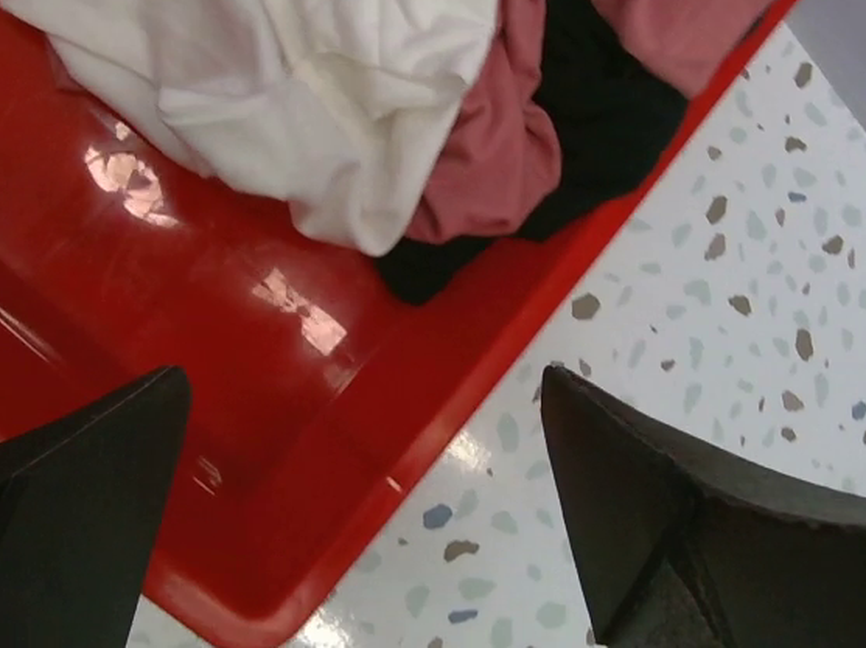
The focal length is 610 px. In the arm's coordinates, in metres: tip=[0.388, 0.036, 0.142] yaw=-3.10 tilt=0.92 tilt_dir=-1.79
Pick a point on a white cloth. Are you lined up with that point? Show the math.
White cloth: pixel (300, 72)
Where the gripper would land if lowered vertically: (277, 344)
Gap right in the picture ≈ 0.000 m
Gap up in the picture ≈ 0.105 m
Picture right, in the arm's axes = (cos(yaw), sin(yaw)) = (cos(-3.10), sin(-3.10)) = (-0.999, -0.042)
Picture up, in the arm's axes = (-sin(yaw), cos(yaw)) = (0.042, -0.999)
Move = gap right × picture right + gap up × picture up = 0.000 × (-0.999, -0.042) + 0.105 × (0.042, -0.999) = (0.004, -0.105) m
Goal = tip + move = (0.388, 0.036) + (0.004, -0.105) = (0.392, -0.069) m
Distance to move = √(0.004² + (-0.105)²) = 0.105 m
Lined up (within 0.02 m)? 0.105 ≥ 0.02, so no
